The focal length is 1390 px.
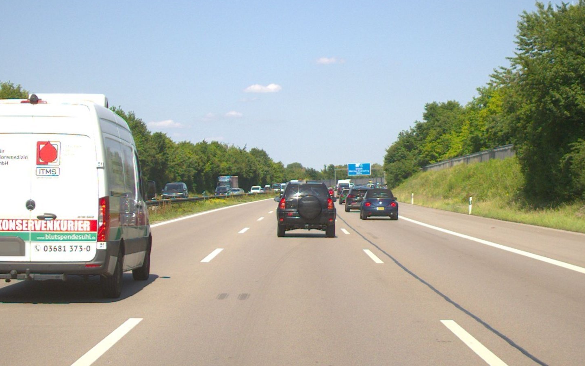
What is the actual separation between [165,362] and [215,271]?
12469 mm

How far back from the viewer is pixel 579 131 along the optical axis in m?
68.4

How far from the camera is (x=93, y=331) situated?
47.3ft

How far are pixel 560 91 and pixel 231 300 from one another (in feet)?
170

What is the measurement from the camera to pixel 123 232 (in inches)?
705

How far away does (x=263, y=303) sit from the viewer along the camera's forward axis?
17.9 metres

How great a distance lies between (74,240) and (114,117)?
252 cm

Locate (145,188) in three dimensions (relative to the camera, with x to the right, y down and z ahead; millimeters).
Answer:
(-2150, 76, 20358)

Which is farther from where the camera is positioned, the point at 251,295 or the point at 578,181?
the point at 578,181

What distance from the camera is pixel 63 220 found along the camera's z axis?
16.1 metres

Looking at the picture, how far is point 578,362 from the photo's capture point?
12056 mm

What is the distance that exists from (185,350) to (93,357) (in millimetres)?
972

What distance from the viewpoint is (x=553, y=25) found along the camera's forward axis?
249 ft

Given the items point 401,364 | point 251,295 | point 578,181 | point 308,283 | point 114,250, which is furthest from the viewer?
point 578,181

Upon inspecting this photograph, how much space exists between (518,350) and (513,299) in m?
6.12

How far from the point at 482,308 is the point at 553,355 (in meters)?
4.87

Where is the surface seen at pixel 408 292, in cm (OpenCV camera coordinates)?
(168, 156, 2010)

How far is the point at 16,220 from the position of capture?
1623 centimetres

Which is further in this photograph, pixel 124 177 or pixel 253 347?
pixel 124 177

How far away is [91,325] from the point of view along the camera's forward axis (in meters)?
15.1

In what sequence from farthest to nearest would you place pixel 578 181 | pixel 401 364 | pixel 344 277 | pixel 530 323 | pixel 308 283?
pixel 578 181
pixel 344 277
pixel 308 283
pixel 530 323
pixel 401 364

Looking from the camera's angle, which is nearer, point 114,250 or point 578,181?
point 114,250

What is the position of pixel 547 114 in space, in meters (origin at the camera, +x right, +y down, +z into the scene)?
(12.71, -3.40, 69.28)
